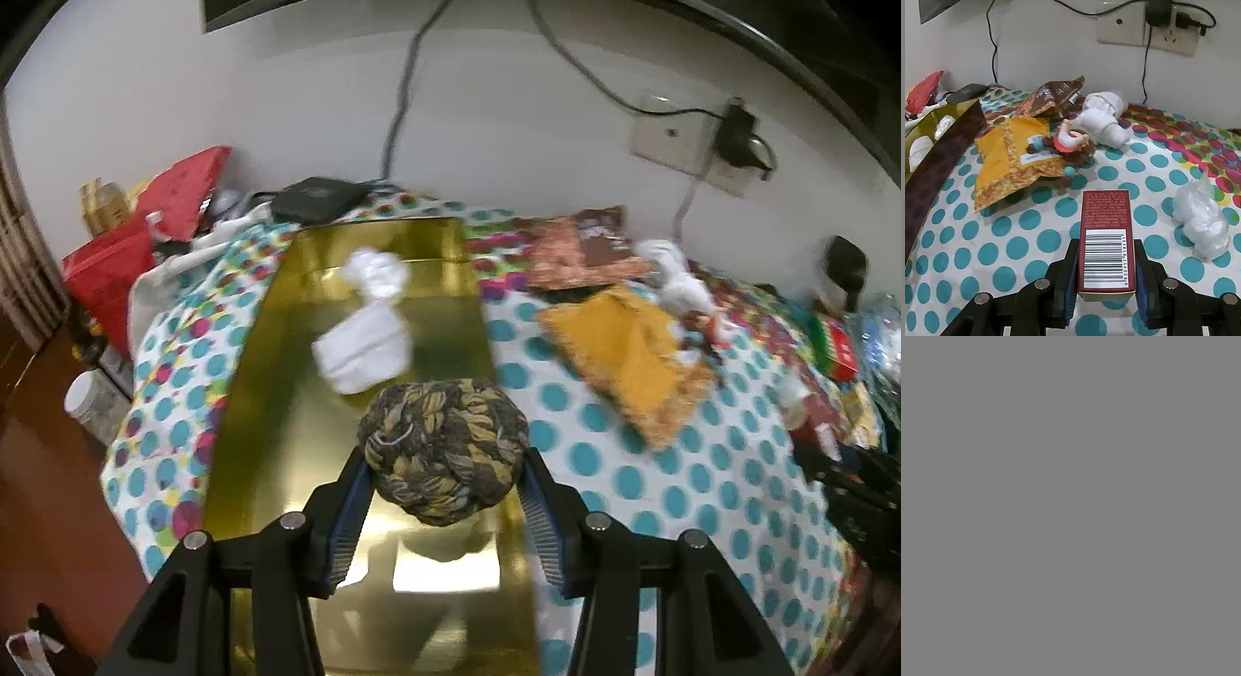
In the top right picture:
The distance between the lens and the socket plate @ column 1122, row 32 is 28.7 cm.
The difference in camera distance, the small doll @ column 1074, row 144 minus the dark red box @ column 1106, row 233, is 9.8 cm.
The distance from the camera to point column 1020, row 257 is 17.2 cm.
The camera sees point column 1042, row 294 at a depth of 6.9 cm.
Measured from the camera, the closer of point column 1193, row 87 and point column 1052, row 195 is point column 1052, row 195.
